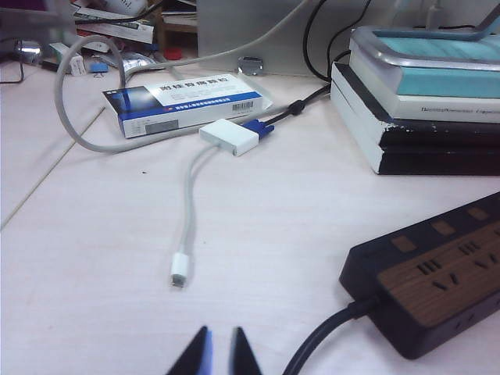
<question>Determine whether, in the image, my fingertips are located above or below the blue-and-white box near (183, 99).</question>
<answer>Below</answer>
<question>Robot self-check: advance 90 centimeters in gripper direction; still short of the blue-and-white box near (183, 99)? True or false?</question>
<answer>False</answer>
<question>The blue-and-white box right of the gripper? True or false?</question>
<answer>False</answer>
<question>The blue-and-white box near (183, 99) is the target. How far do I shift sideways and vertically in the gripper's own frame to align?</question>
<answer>Left: 8.8 centimeters and down: 4.2 centimeters</answer>
